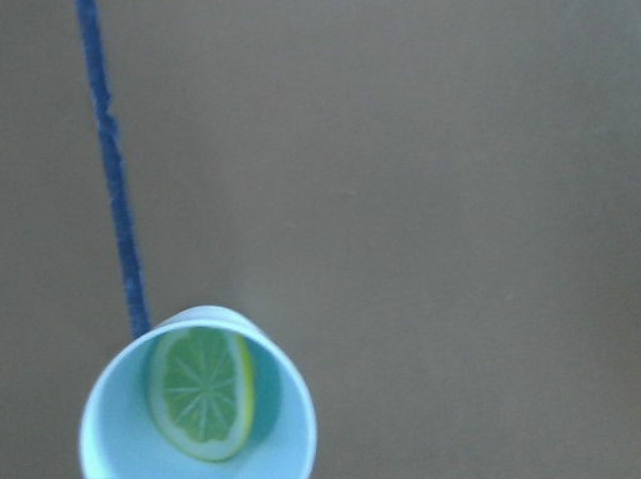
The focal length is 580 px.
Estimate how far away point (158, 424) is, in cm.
25.3
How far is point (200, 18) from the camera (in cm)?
27.7
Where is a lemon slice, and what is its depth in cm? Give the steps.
Position in the image: (200, 398)
Edges: (148, 394), (253, 394)
Size in pixels = 253 - 148 = 105 px
Physical size ~ 4.6 cm
Distance = focal length * physical size / size in pixels = 580 * 4.6 / 105 = 25.4 cm
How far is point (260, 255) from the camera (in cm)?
27.5
